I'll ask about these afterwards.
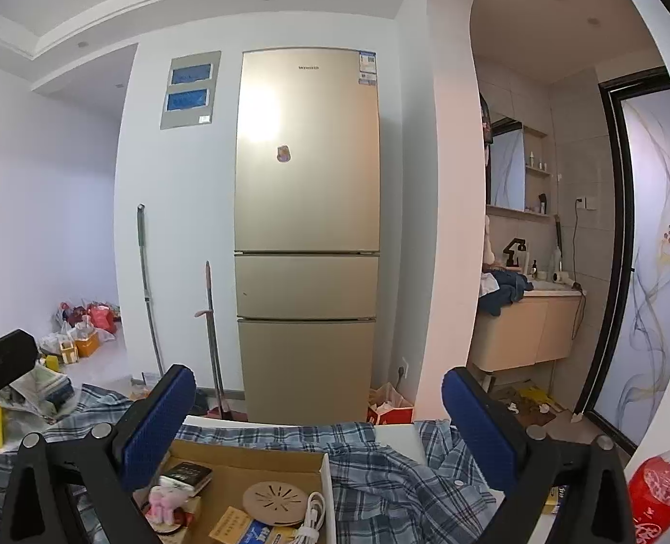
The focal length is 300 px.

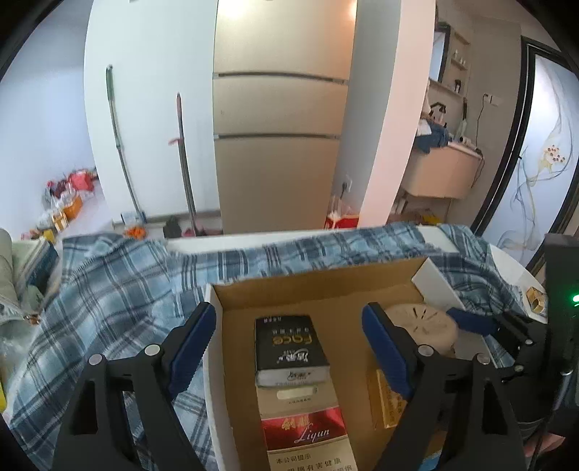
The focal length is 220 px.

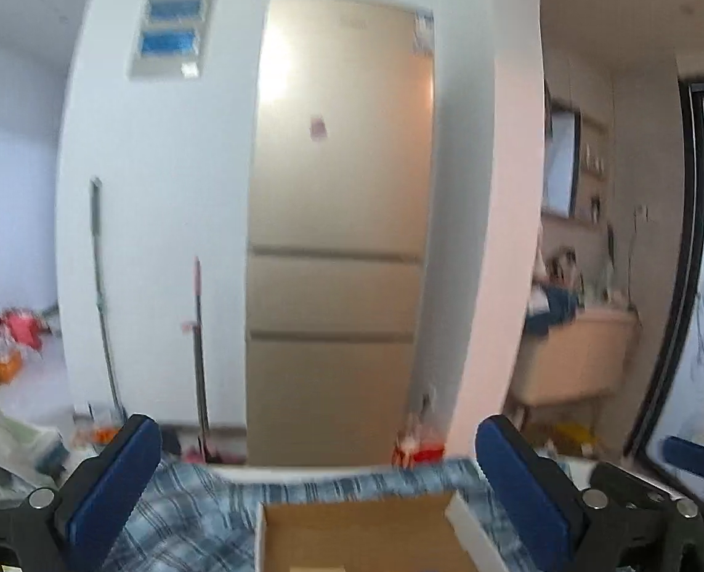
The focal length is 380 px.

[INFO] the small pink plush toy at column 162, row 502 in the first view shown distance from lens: 20.2cm.
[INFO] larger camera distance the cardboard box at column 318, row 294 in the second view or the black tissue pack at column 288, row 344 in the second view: The cardboard box.
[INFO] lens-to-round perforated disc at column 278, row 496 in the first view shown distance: 27.2cm.
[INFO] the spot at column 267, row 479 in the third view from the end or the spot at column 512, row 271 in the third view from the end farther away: The spot at column 512, row 271 in the third view from the end.
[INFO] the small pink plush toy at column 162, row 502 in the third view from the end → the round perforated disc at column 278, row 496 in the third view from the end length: 13.8cm.
